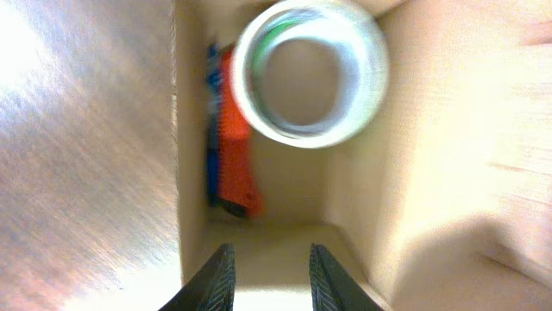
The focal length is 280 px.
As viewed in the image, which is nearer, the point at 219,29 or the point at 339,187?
the point at 219,29

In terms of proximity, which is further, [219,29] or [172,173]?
[172,173]

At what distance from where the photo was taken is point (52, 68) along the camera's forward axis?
0.782 feet

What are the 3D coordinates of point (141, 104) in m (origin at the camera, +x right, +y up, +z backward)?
(-0.117, 0.044, -0.249)

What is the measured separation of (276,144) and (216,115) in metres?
0.06

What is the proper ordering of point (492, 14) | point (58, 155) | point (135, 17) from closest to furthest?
point (492, 14) < point (135, 17) < point (58, 155)

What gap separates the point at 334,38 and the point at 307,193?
14.2 cm

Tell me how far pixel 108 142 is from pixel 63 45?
88 millimetres

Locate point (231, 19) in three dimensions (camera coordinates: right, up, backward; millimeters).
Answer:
(-36, 115, -237)

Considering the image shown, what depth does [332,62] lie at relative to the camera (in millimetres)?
250

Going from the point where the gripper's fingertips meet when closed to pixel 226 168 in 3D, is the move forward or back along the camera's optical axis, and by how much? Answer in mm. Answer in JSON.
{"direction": "forward", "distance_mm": 161}

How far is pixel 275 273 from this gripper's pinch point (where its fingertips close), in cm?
12.9

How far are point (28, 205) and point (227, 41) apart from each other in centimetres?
24.3

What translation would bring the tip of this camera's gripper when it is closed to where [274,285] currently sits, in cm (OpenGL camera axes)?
(0.1, -5.8, -10.4)

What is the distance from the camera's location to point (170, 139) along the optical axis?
10.13 inches

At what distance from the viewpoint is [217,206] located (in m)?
0.27

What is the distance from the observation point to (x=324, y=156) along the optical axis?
0.27 metres

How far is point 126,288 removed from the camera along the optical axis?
0.29m

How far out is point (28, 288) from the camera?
0.924 feet

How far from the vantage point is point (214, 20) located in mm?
237

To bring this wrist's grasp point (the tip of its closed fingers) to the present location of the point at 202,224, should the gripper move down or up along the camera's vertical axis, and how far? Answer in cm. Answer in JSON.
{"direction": "down", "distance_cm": 2.6}

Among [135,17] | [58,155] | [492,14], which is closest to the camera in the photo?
[492,14]

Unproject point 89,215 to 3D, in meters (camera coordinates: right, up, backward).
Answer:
(-0.178, -0.059, -0.268)

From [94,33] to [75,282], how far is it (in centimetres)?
24.4

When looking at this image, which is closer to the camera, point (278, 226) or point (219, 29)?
point (219, 29)

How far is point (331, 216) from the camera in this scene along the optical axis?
11.01 inches

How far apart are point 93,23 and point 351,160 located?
0.25m
